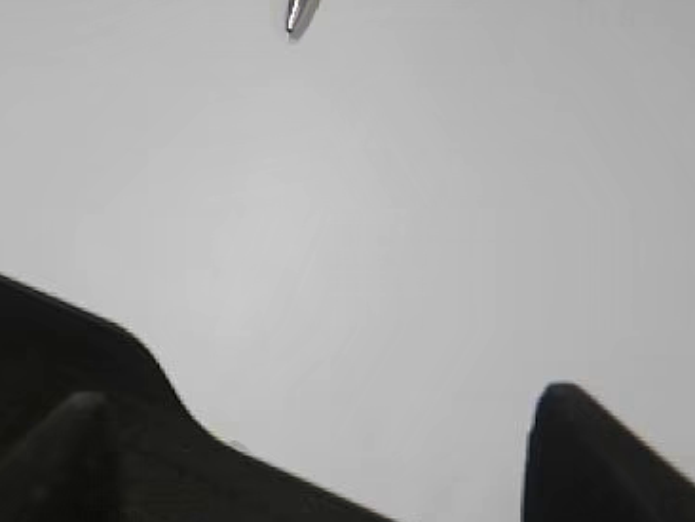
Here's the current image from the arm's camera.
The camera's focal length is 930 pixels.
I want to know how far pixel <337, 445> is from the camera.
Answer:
32.9 centimeters.
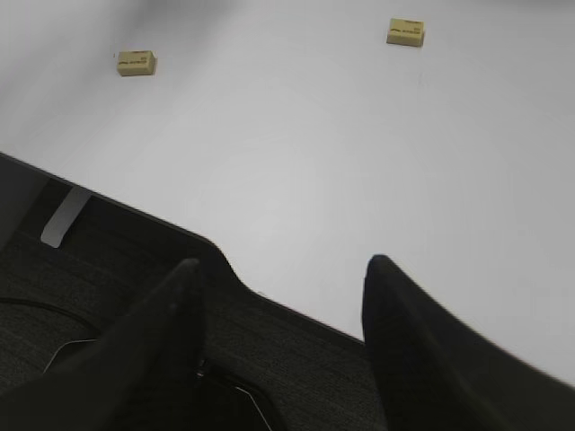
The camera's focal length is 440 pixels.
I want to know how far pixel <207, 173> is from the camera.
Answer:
37.7 centimeters.
